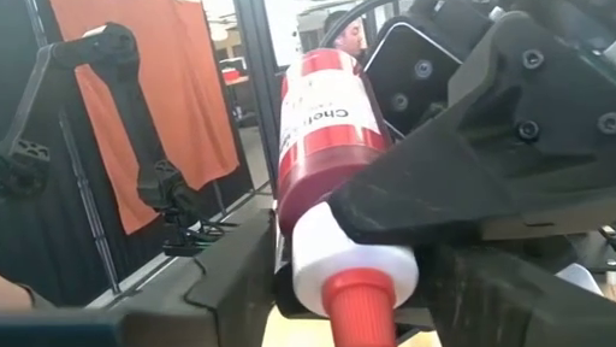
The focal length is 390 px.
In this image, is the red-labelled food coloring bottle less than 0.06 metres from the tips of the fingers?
yes
